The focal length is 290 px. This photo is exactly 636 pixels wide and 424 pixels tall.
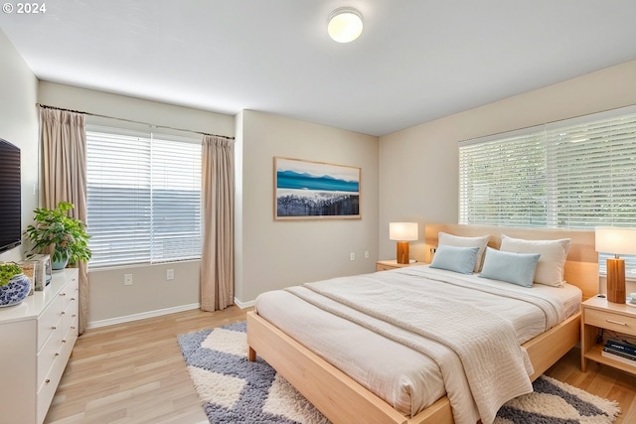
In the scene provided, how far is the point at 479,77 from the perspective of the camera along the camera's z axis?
2.82 meters

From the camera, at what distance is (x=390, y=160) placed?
4.87m

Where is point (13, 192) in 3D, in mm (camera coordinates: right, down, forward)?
(-2247, -147, 2121)

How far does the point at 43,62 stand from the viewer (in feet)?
8.30

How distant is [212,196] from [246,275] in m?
1.14

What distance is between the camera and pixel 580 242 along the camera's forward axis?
8.95 ft

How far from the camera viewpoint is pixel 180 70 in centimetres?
268

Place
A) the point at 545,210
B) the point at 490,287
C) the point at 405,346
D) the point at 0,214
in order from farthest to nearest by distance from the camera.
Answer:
1. the point at 545,210
2. the point at 490,287
3. the point at 0,214
4. the point at 405,346

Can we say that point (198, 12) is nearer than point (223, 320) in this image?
Yes

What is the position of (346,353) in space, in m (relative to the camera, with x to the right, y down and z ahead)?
(0.16, 0.78, 1.58)

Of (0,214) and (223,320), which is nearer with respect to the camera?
(0,214)

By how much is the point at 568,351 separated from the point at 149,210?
451 centimetres

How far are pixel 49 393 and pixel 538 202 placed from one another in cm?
445

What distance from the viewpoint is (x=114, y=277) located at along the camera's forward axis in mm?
3281

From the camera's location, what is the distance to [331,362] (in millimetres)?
1663

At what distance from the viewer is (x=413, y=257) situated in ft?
14.3

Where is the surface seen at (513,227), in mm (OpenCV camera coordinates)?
(2211, 180, 3256)

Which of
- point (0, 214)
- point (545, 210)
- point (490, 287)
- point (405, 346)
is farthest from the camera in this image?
point (545, 210)

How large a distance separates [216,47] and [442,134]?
121 inches

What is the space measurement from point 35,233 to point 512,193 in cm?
478

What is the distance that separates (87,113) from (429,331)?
3.85m

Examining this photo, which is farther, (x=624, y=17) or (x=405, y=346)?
(x=624, y=17)

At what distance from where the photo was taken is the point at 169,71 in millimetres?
2721
